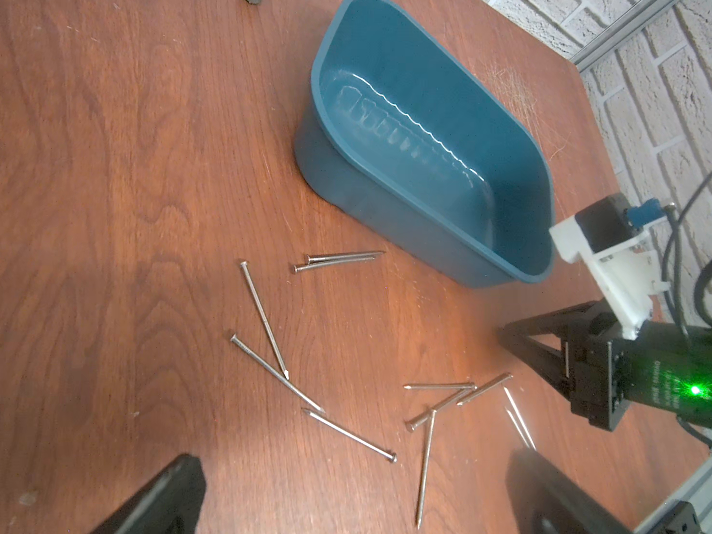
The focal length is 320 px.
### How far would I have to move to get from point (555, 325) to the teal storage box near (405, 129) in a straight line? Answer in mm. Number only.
221

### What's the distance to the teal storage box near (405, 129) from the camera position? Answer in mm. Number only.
330

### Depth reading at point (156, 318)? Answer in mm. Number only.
179

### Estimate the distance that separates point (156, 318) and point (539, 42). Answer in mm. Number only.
752

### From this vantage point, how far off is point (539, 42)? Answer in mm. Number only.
609

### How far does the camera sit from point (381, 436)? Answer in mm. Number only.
227

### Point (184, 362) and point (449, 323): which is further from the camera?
point (449, 323)

